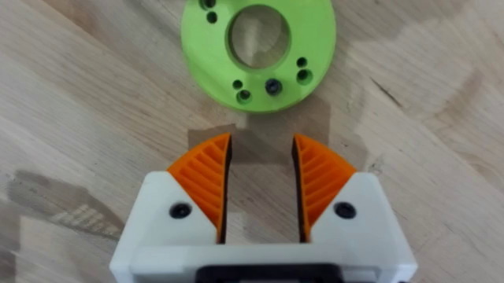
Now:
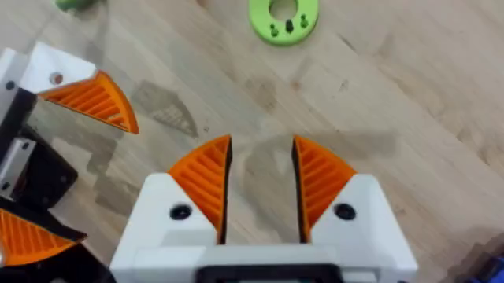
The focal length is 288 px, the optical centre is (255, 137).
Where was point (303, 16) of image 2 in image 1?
[302, 61]
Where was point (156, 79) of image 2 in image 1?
[41, 169]
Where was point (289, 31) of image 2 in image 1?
[273, 92]
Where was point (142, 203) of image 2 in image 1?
on the gripper
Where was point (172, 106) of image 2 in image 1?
[84, 209]
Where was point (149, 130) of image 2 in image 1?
[58, 241]
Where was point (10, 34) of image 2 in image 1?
out of view
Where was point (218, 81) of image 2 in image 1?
[151, 169]
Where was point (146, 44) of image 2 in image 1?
out of view
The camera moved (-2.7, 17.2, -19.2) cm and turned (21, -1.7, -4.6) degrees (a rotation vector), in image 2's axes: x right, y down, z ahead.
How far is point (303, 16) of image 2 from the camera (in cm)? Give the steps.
Same point in image 1: (302, 61)
Lens distortion: small
With the camera's turn undone = (302, 61) rotated by (-21, 1.7, 4.6) degrees = (311, 172)
Shift in y = 172 − 16 = 156 px
Pixels from centre = 172 − 137 = 35 px
Depth = (focal length × move down − pixels from centre × move ahead) / shift = (288 × 17.2 − 35 × (-19.2)) / 156 = (4953.6 − (-672)) / 156 = 5625.6 / 156 = 36.1 cm
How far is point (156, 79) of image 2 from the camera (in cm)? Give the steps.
Same point in image 1: (41, 169)
Lens distortion: small
With the camera's turn undone = (41, 169) rotated by (-21, 1.7, 4.6) degrees = (26, 264)
Shift in y = 264 − 79 = 185 px
Pixels from centre = 264 − 137 = 127 px
Depth = (focal length × move down − pixels from centre × move ahead) / shift = (288 × 17.2 − 127 × (-19.2)) / 185 = (4953.6 − (-2438.4)) / 185 = 7392 / 185 = 40.0 cm
